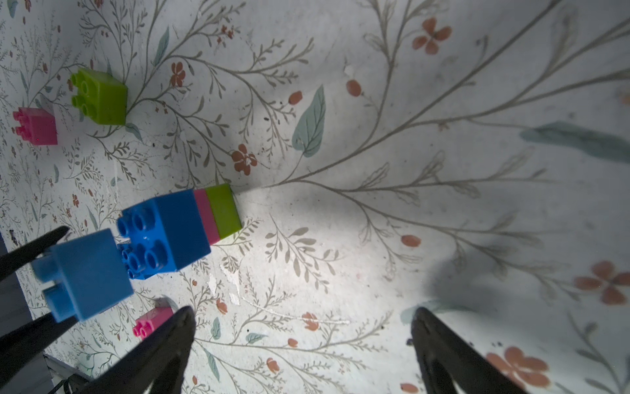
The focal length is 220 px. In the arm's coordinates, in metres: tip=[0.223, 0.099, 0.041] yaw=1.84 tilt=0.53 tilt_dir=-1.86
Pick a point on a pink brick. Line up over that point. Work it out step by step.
Pink brick: at (147, 323)
Where the gripper would land: (335, 276)
Gap right in the picture ≈ -0.174 m
Gap up in the picture ≈ -0.084 m
Picture right, in the arm's axes = (cos(yaw), sin(yaw)) = (cos(1.84), sin(1.84)) = (-0.266, 0.964)
Picture up, in the arm's axes = (-sin(yaw), cos(yaw)) = (-0.964, -0.266)
Move = gap right × picture right + gap up × picture up = -0.174 × (-0.266, 0.964) + (-0.084) × (-0.964, -0.266) = (0.127, -0.145) m
New position = tip + move = (0.223, 0.099) + (0.127, -0.145) = (0.350, -0.046) m
Distance to move = √(0.127² + (-0.145)²) = 0.193 m
Already lined up (within 0.02 m)? 0.193 ≥ 0.02, so no
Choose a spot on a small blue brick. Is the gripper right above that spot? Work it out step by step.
Small blue brick: at (79, 263)
Where the gripper would land: (335, 276)
Gap right in the picture ≈ -0.085 m
Gap up in the picture ≈ 0.022 m
Picture right, in the arm's axes = (cos(yaw), sin(yaw)) = (cos(1.84), sin(1.84)) = (-0.266, 0.964)
Picture up, in the arm's axes = (-sin(yaw), cos(yaw)) = (-0.964, -0.266)
Move = gap right × picture right + gap up × picture up = -0.085 × (-0.266, 0.964) + 0.022 × (-0.964, -0.266) = (0.001, -0.088) m
New position = tip + move = (0.223, 0.099) + (0.001, -0.088) = (0.224, 0.011) m
Distance to move = √(0.001² + (-0.088)²) = 0.088 m
Lined up (within 0.02 m)? 0.088 ≥ 0.02, so no
